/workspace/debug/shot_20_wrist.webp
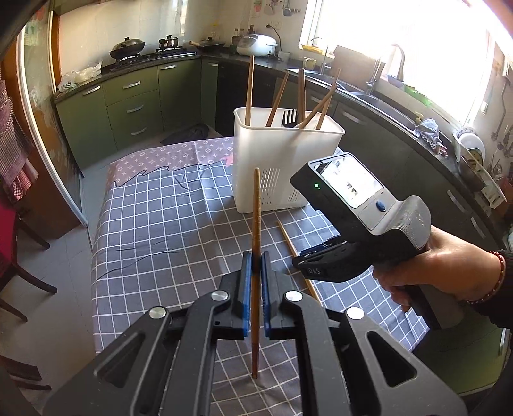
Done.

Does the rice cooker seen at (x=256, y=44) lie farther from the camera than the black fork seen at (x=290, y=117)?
Yes
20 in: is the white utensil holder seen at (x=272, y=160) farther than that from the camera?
No
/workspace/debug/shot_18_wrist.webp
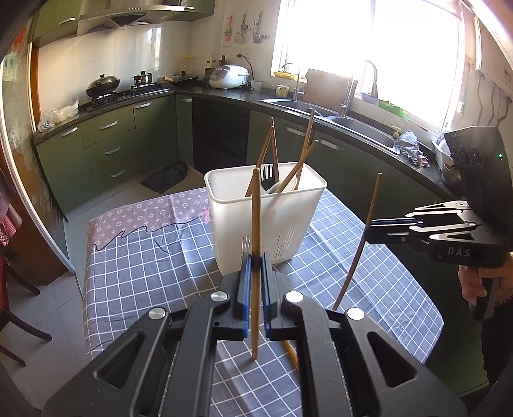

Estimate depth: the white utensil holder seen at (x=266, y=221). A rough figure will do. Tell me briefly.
9 in.
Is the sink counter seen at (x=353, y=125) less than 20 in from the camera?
No
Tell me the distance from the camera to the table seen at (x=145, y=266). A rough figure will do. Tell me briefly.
Depth: 11 in.
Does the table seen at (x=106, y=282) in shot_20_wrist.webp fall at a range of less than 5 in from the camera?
No
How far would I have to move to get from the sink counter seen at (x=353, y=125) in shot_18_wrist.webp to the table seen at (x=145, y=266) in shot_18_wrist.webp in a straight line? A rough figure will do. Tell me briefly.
50 in
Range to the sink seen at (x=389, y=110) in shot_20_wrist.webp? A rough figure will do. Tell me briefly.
34 in, roughly.
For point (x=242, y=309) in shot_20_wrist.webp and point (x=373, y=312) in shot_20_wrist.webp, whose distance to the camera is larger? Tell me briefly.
Point (x=373, y=312) in shot_20_wrist.webp is more distant.
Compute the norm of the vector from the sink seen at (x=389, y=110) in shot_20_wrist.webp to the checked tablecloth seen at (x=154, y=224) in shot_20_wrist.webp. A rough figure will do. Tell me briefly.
It's about 50 in.
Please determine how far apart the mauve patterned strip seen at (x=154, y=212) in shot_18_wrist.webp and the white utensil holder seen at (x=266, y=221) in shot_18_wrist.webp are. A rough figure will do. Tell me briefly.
Roughly 11 in in a straight line.
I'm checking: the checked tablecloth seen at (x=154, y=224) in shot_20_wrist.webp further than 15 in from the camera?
No
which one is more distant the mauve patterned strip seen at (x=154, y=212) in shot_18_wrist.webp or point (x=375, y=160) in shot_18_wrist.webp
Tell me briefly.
Probably point (x=375, y=160) in shot_18_wrist.webp.
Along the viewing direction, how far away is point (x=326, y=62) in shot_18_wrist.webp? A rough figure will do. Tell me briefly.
43 in.
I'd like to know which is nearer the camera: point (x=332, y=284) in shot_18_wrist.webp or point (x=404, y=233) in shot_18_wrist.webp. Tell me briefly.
The nearer one is point (x=404, y=233) in shot_18_wrist.webp.
